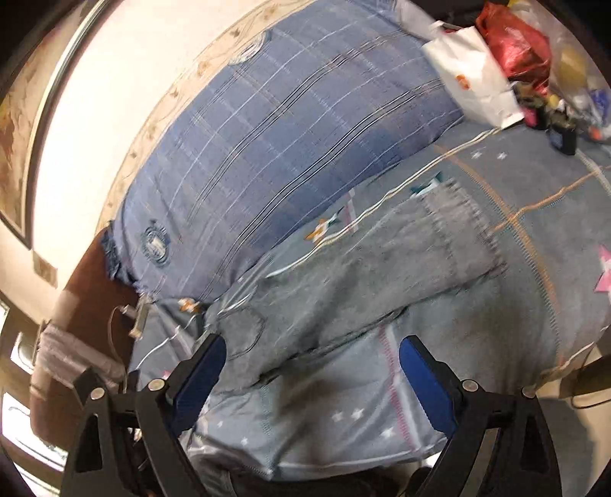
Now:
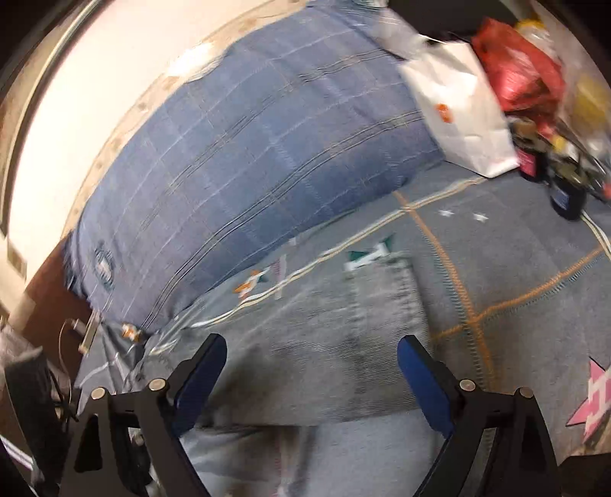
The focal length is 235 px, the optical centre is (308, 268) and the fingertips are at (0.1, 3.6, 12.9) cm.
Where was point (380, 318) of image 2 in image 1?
[453, 217]
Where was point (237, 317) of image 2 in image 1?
[322, 252]
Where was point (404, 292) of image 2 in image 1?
[465, 200]
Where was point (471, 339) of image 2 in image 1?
[516, 235]
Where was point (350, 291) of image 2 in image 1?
[424, 207]
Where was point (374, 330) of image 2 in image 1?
[451, 224]
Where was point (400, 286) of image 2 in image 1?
[460, 198]
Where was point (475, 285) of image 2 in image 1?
[508, 198]
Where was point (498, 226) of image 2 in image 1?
[517, 161]
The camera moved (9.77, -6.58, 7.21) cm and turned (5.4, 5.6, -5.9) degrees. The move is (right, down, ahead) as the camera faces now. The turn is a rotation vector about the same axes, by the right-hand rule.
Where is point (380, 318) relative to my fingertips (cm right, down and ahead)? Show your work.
In image 1: (453, 217)
Lens distortion: too large to triangulate
Depth ≈ 20.0 cm
Right of the camera ≈ 6.4 cm
Down from the camera ≈ 4.4 cm
From the fingertips = (right, down, depth) − fingertips = (6.4, 4.4, 20.0) − (0.1, 3.6, 12.9) = (6.3, 0.8, 7.1) cm
Between the fingers? no
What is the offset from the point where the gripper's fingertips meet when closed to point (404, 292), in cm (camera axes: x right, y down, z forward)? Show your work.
In image 1: (465, 200)
Lens distortion: too large to triangulate
Depth ≈ 20.3 cm
Right of the camera ≈ 8.8 cm
Down from the camera ≈ 2.2 cm
From the fingertips = (right, down, depth) − fingertips = (8.8, 2.2, 20.3) − (0.1, 3.6, 12.9) = (8.7, -1.4, 7.4) cm
Between the fingers? no
